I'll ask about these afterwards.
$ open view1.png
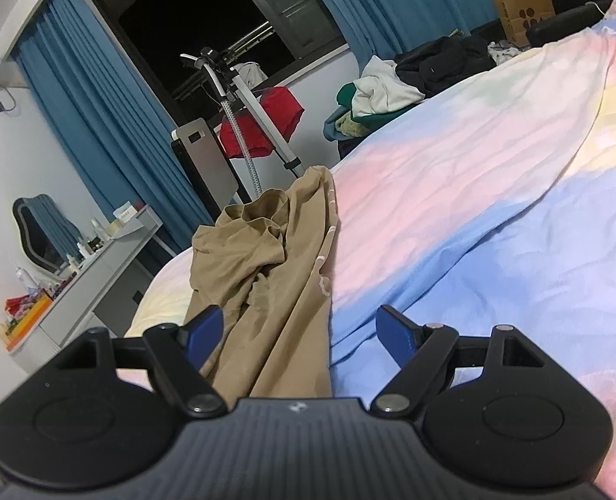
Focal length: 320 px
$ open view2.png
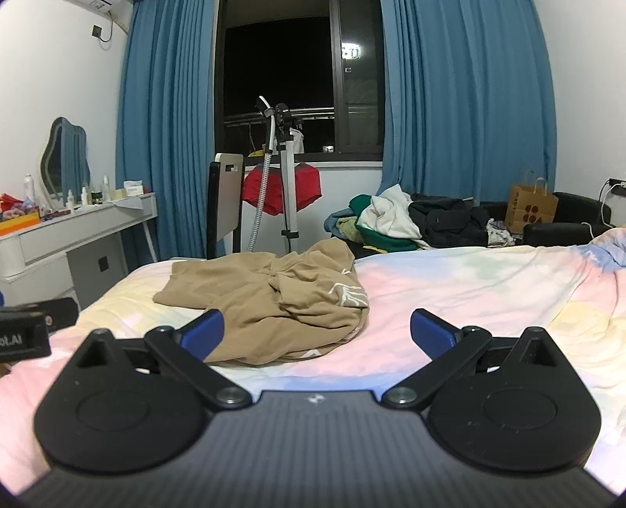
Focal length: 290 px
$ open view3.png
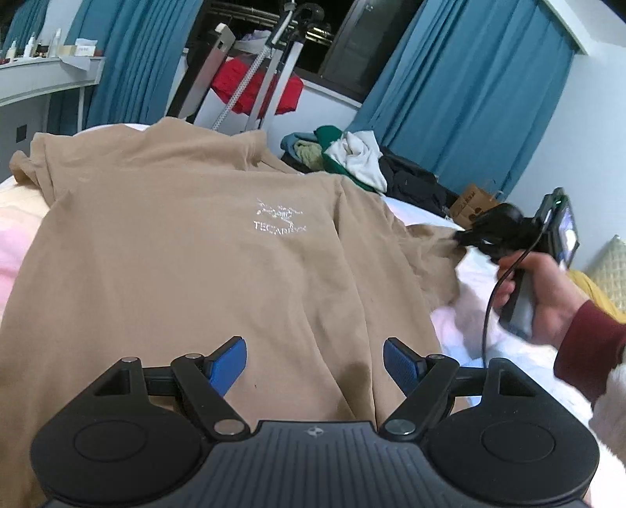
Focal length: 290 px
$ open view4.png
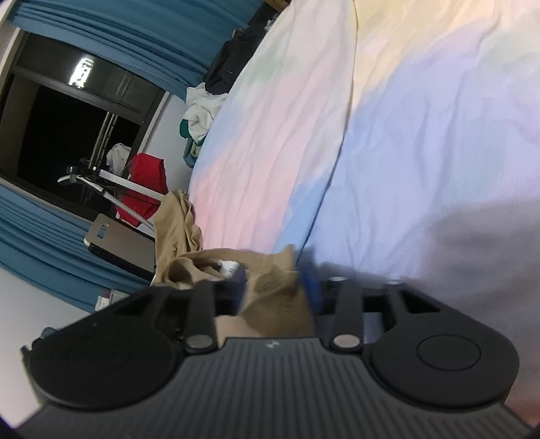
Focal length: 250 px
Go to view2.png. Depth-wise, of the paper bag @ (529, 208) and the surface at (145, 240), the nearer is the paper bag @ (529, 208).
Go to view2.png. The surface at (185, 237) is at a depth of 192.5cm.
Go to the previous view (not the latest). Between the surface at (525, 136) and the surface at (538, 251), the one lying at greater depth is the surface at (525, 136).
